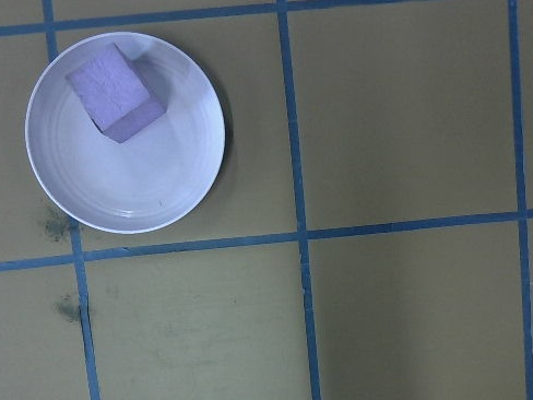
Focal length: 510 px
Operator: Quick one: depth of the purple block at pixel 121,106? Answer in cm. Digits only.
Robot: 46.7
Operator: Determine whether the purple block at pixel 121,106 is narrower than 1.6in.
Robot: No.
